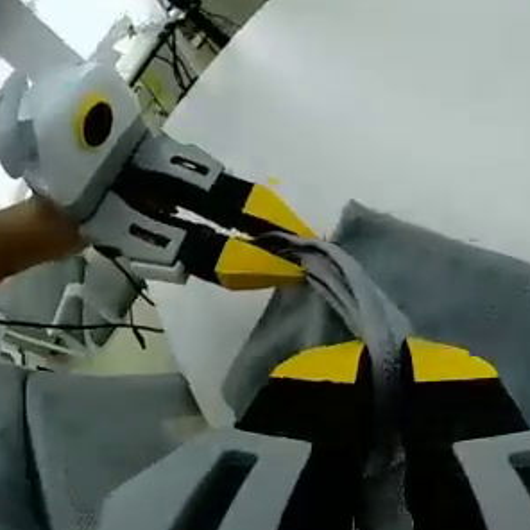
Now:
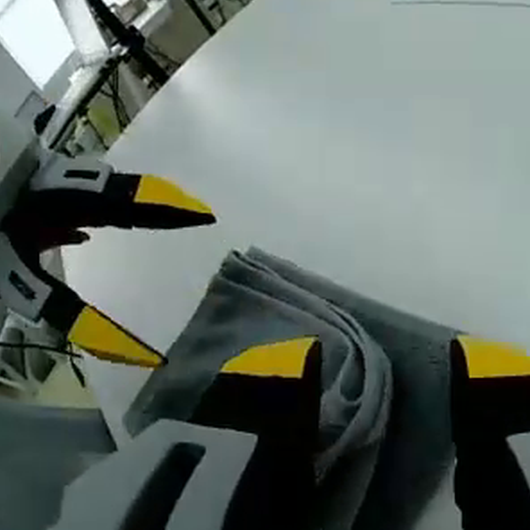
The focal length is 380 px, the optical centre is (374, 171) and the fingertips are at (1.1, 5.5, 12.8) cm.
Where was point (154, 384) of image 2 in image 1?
[247, 352]
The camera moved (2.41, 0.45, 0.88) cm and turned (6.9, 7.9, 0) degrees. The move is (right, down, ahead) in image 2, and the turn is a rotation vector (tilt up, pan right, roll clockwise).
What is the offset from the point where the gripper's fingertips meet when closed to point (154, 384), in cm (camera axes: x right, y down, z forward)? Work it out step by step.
In image 1: (247, 352)
Lens distortion: too large to triangulate
Depth ≈ 18.5 cm
Right of the camera ≈ -14.1 cm
Down from the camera ≈ 13.7 cm
Offset = (right, down, depth) - fingertips = (-14.1, 13.7, 18.5) - (1.1, 5.5, 12.8) = (-15.2, 8.2, 5.7) cm
Is that point where the fingertips would close? no
